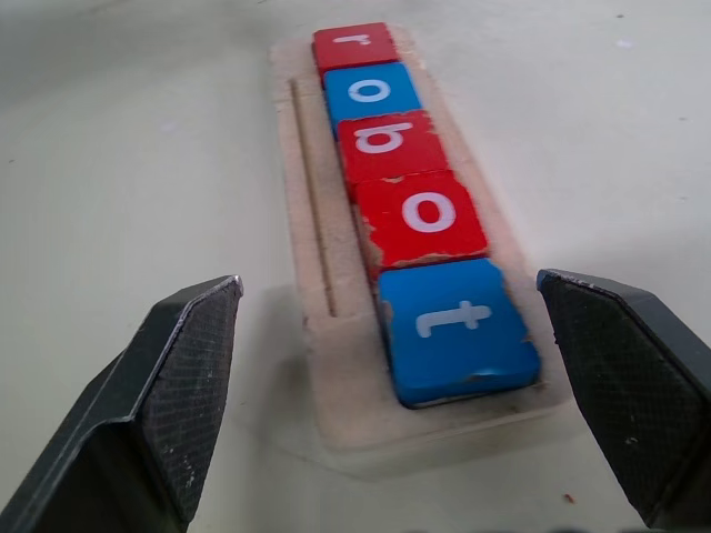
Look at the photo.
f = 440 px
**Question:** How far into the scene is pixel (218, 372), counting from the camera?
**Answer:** 8.4 cm.

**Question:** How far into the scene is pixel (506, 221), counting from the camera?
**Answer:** 12.3 cm.

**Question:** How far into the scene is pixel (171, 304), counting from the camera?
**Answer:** 7.4 cm.

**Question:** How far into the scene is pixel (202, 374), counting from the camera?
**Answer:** 7.5 cm.

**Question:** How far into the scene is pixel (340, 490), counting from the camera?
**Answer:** 8.9 cm.

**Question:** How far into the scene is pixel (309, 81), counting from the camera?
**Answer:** 16.4 cm.

